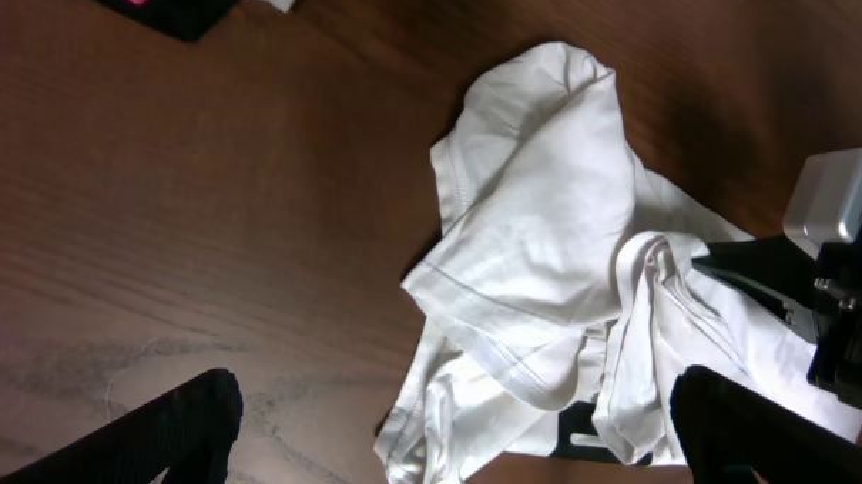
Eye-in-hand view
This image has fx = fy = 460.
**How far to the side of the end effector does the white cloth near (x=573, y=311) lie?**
3.0 inches to the right

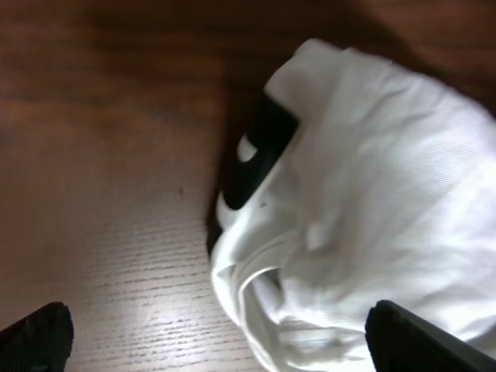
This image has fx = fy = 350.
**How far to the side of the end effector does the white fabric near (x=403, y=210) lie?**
2.4 inches to the right

